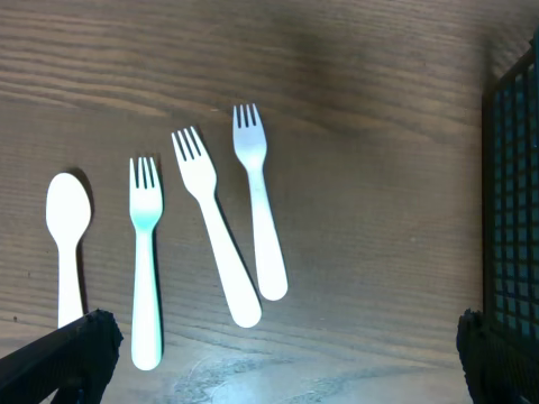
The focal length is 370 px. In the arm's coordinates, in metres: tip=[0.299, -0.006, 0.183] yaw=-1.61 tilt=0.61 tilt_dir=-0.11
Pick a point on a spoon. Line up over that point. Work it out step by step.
Spoon: at (69, 202)
Spot straight below the gripper: (272, 282)
Offset right in the picture ≈ -0.159 m
Offset up in the picture ≈ 0.060 m
Picture right, in the arm's axes = (cos(yaw), sin(yaw)) = (cos(-1.61), sin(-1.61)) = (-0.039, -0.999)
Picture up, in the arm's axes = (-sin(yaw), cos(yaw)) = (0.999, -0.039)
Move = offset right × picture right + offset up × picture up = -0.159 × (-0.039, -0.999) + 0.060 × (0.999, -0.039) = (0.066, 0.157) m
Goal = tip + move = (0.299, -0.006) + (0.066, 0.157) = (0.365, 0.151) m
Distance to move = √(0.066² + 0.157²) = 0.170 m
Lined up before the move (within 0.02 m)? 0.170 ≥ 0.02, so no
